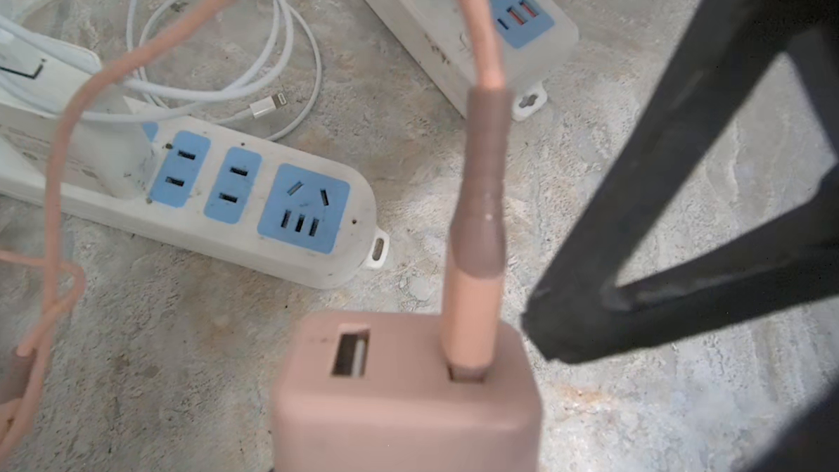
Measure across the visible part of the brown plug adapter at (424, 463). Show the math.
Physical size ≈ 3.9 cm
Opposite edges: (275, 463), (536, 463)
Size in pixels = 536 − 275 = 261 px
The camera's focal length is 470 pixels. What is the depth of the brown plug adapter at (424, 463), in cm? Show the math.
Depth = focal length × physical size ÷ size in pixels = 470 × 3.9 ÷ 261 = 7.0 cm
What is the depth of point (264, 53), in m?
0.248
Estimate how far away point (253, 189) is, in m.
0.214
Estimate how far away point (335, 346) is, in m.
0.079
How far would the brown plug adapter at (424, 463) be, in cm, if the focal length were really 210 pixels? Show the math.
Depth = focal length × physical size ÷ size in pixels = 210 × 3.9 ÷ 261 = 3.1 cm
